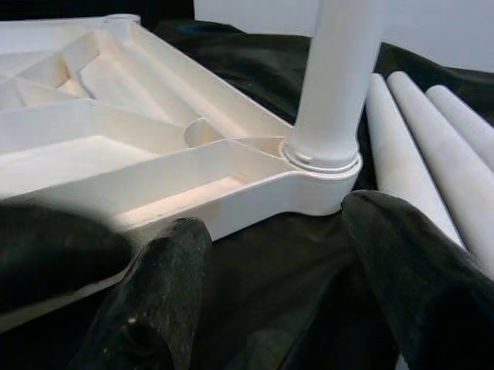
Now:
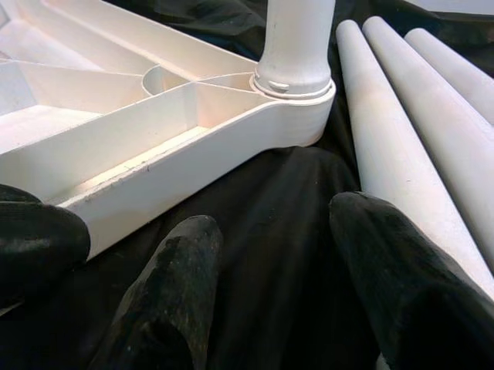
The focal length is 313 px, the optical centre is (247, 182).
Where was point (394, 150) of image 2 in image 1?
hidden
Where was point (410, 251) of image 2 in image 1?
on the gripper
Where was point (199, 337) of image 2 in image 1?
on the gripper
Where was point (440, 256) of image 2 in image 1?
on the gripper
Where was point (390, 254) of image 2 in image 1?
on the gripper
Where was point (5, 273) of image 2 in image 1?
on the gripper
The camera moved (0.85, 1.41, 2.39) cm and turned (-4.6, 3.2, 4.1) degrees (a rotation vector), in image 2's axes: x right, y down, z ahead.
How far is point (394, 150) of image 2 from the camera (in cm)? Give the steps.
Same point in image 1: hidden, so can't triangulate
Depth ≈ 14.2 cm
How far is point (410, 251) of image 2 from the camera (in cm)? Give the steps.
Same point in image 1: it moves with the camera, so can't triangulate
Depth ≈ 6.4 cm
